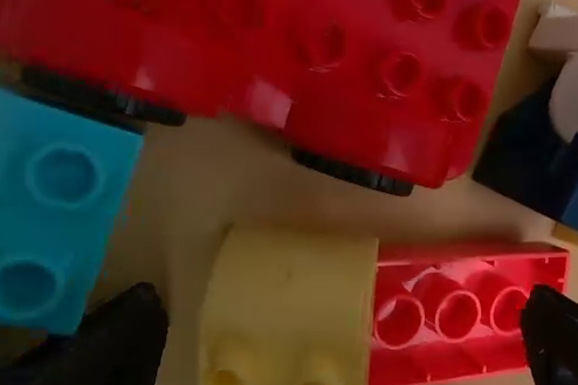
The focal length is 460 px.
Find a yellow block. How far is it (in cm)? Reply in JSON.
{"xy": [286, 313], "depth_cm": 8.6}
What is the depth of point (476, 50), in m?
0.10
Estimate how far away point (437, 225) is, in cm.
12.4
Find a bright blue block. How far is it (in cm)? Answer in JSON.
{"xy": [43, 172], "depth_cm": 6.6}
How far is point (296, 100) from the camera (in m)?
0.09
